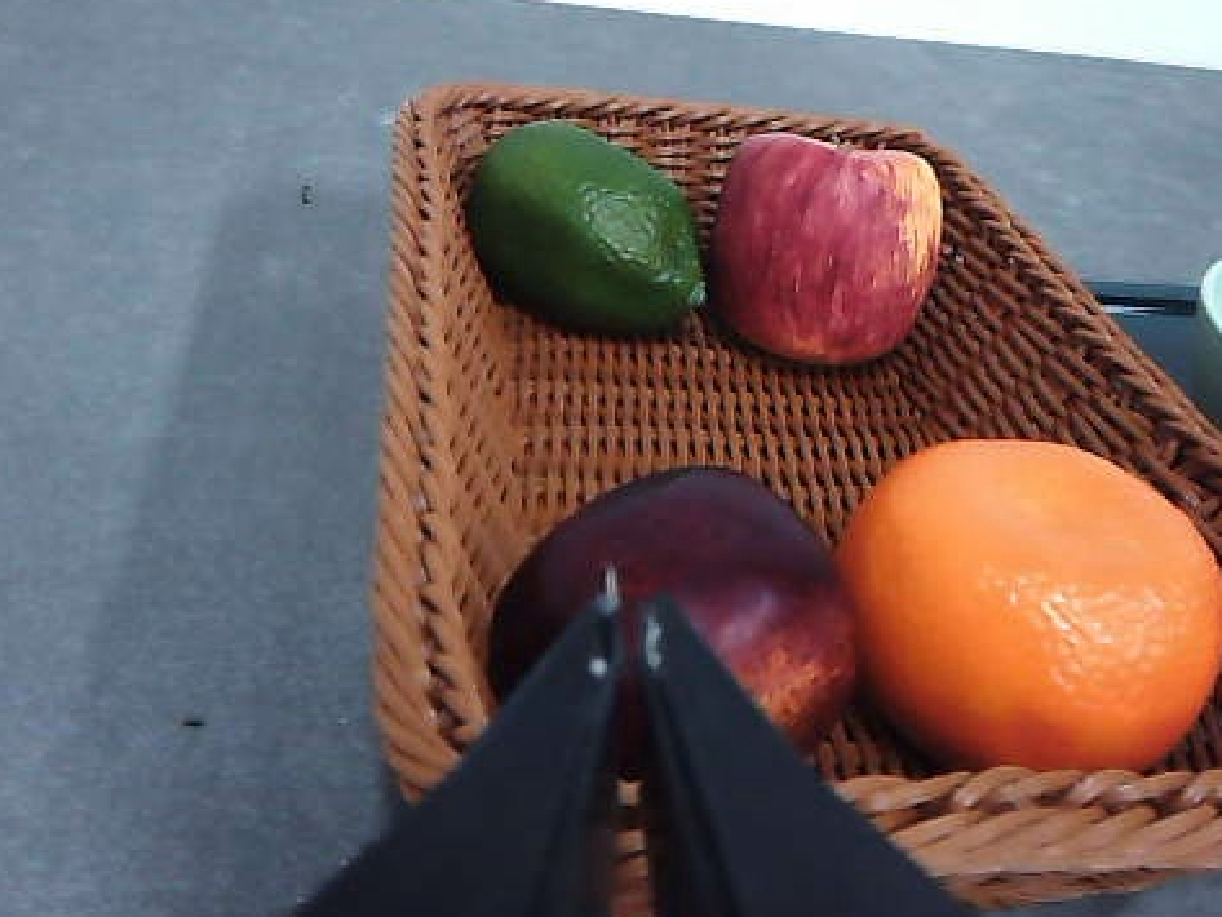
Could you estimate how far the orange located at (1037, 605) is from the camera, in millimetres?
217 millimetres

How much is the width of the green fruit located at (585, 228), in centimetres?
7.9 centimetres

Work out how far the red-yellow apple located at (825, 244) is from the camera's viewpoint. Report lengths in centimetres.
33.9 centimetres

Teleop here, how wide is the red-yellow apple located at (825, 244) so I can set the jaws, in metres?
0.069 metres

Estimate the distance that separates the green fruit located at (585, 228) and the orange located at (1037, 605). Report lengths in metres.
0.179 metres

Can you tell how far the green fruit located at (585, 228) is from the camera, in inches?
13.7 inches

